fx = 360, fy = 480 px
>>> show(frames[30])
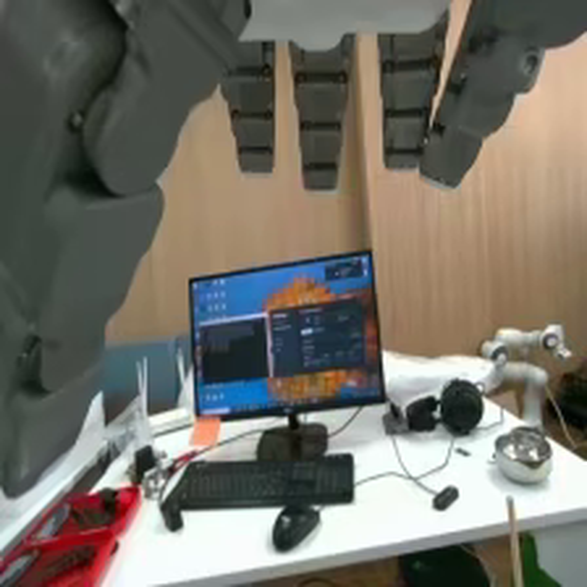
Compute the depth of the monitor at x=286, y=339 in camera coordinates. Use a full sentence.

In camera coordinates, the monitor at x=286, y=339 has a depth of 103 cm.

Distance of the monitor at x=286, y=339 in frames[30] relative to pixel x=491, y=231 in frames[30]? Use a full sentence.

Pixel x=491, y=231 in frames[30] and the monitor at x=286, y=339 in frames[30] sit about 217 cm from each other.

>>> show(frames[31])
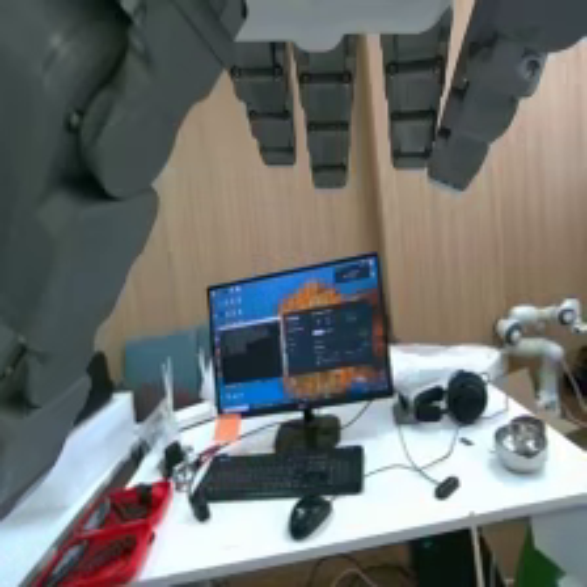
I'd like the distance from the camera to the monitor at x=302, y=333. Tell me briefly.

The camera depth at the monitor at x=302, y=333 is 110 cm.

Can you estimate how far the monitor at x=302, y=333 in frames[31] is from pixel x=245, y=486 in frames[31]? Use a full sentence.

From pixel x=245, y=486 in frames[31] to the monitor at x=302, y=333 in frames[31] it is 36 cm.

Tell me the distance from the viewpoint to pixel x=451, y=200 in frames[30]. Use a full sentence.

Relative to the camera, pixel x=451, y=200 in frames[30] sits at a depth of 255 cm.

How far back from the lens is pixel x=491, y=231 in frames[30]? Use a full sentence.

Along the camera's viewing axis, pixel x=491, y=231 in frames[30] is 260 cm out.

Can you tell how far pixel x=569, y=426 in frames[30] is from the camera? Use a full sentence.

Pixel x=569, y=426 in frames[30] appears at a camera distance of 262 cm.

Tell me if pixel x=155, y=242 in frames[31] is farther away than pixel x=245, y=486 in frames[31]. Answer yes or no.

yes

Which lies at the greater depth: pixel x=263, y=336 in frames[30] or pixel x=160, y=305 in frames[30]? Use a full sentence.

Depth comparison of pixel x=263, y=336 in frames[30] and pixel x=160, y=305 in frames[30]: the farther is pixel x=160, y=305 in frames[30].

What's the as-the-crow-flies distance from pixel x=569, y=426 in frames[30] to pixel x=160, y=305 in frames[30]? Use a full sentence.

Between pixel x=569, y=426 in frames[30] and pixel x=160, y=305 in frames[30], the distance is 309 cm.

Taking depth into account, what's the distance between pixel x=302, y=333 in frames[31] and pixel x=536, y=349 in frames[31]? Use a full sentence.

The distance from pixel x=302, y=333 in frames[31] to pixel x=536, y=349 in frames[31] is 216 cm.

